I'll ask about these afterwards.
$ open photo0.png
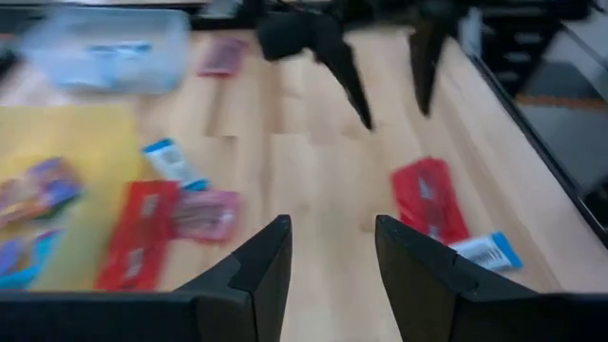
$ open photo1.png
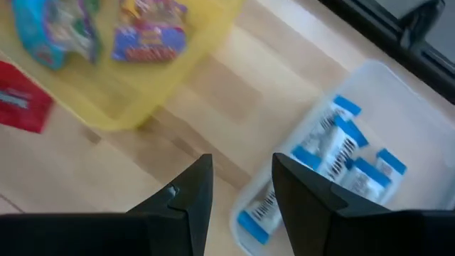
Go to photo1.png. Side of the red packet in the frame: left.
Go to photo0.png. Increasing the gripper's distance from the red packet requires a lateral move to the right.
